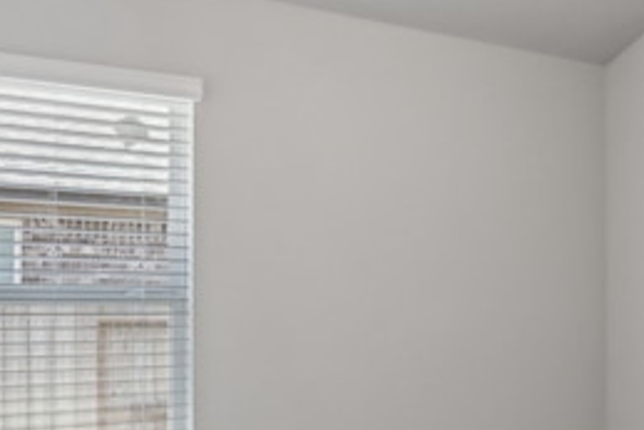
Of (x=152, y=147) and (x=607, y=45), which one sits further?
(x=607, y=45)

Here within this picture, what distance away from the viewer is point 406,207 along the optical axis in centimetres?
326

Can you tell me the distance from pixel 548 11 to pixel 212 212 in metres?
1.52

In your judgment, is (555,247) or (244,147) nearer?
(244,147)

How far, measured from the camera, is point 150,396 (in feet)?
9.37

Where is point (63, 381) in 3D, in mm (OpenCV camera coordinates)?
(-800, 526, 2732)

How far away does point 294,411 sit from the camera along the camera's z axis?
9.86 ft

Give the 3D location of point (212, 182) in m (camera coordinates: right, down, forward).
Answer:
(-0.36, -0.10, 2.93)

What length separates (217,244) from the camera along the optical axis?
2.92 metres

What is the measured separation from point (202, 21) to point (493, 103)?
4.02 feet

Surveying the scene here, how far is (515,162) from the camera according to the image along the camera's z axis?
350cm

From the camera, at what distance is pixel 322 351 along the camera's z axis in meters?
3.07

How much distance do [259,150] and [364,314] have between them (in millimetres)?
711

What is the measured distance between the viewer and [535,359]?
3491mm

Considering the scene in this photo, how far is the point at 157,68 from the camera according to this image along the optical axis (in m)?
2.88

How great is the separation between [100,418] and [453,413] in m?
1.34

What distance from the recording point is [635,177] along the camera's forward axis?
3.54 meters

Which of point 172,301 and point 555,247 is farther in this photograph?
point 555,247

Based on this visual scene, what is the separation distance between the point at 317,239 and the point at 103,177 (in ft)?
2.48

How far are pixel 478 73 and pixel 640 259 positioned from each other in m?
1.04

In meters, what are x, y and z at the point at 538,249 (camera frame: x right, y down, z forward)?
(0.92, 0.15, 3.53)
